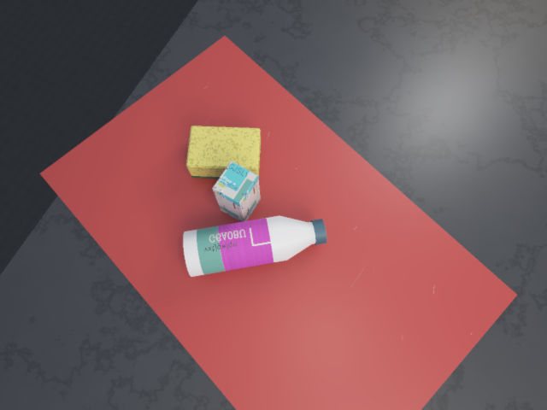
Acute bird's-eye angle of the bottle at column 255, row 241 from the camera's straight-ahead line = 80 deg
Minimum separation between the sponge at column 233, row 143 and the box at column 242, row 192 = 1 centimeter
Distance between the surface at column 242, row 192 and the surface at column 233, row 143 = 9 centimeters
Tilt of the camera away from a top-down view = 19 deg
